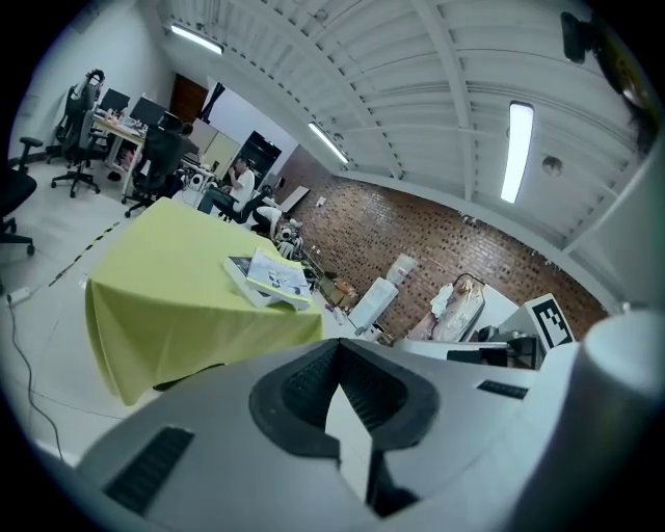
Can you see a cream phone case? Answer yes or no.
no

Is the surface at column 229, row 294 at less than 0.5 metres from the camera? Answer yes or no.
yes

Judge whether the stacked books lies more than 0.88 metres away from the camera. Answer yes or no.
no

